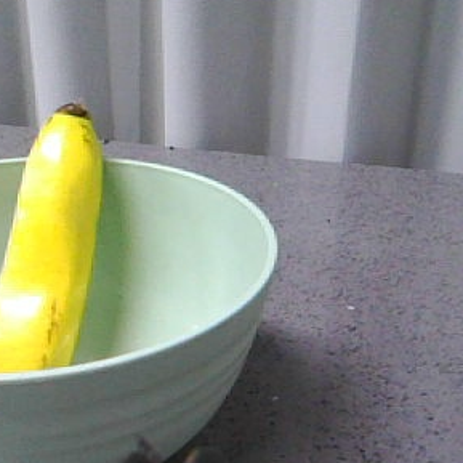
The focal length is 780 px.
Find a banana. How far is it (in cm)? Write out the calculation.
Pixel: (37, 310)
Opposite edges: (9, 233), (93, 254)
Span in the image = √((93 - 9)² + (254 - 233)²) = 87 px
Actual span ≈ 3.9 cm
Depth = focal length · actual span / span in the image = 780 · 3.9 / 87 = 35.0 cm
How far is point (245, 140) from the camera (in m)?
0.726
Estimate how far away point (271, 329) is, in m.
0.430
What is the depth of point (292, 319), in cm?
44.0
